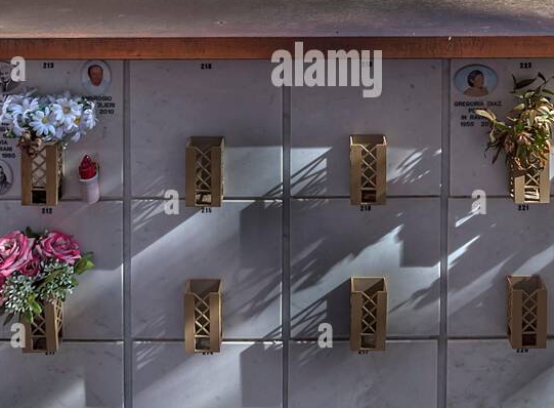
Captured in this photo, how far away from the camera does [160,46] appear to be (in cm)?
226

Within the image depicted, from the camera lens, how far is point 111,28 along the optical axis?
239 centimetres

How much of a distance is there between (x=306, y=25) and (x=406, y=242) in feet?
1.77

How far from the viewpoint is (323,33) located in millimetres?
2271

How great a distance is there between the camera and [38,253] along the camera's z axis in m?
2.38

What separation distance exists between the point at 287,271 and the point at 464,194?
438 mm

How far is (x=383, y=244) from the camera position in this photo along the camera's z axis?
2.46m

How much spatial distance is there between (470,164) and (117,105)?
80 centimetres

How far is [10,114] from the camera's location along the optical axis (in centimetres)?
228

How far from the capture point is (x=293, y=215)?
2.45m

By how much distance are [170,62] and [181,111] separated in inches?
4.4

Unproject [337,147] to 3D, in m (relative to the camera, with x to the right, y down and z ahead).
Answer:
(0.14, -0.13, 2.41)

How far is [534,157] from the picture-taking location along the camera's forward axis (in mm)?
2287

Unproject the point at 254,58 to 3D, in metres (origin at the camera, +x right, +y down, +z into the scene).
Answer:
(-0.05, -0.31, 2.31)

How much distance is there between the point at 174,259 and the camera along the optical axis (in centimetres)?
247

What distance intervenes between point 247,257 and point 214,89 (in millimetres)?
390

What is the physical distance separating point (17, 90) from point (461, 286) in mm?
1083

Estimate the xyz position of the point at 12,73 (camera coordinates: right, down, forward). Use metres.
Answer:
(-0.58, -0.29, 2.37)
